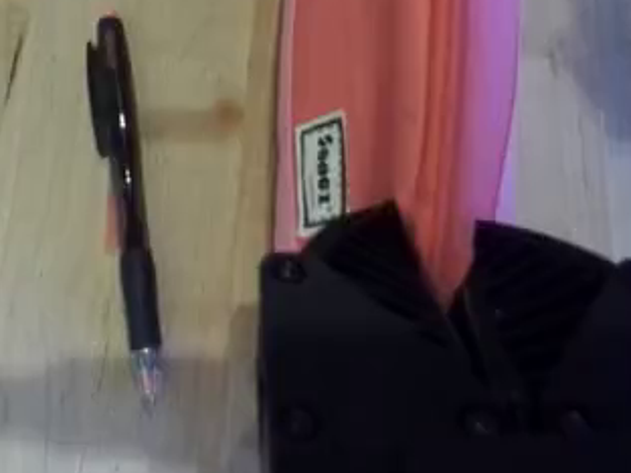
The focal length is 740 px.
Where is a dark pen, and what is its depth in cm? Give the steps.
Location: (112, 89)
Edges: (102, 19), (150, 404)
Size in the image = sqrt((150 - 102)^2 + (404 - 19)^2) = 388 px
Real size ≈ 14.3 cm
Distance from the camera = focal length * real size / size in the image = 740 * 14.3 / 388 = 27.3 cm
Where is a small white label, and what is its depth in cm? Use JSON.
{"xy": [322, 134], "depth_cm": 21.0}
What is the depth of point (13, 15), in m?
0.294
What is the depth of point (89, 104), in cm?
27.8
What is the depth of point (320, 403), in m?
0.130
